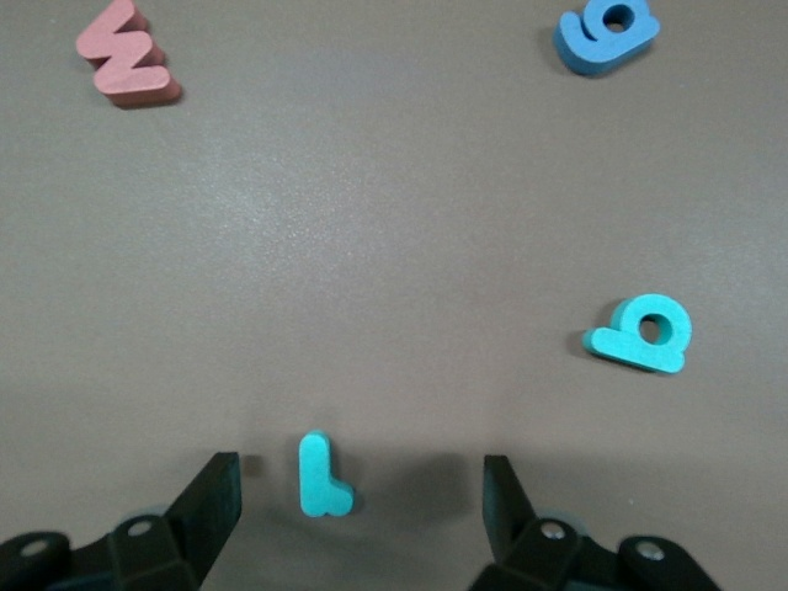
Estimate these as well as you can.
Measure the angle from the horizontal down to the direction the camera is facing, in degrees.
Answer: 84
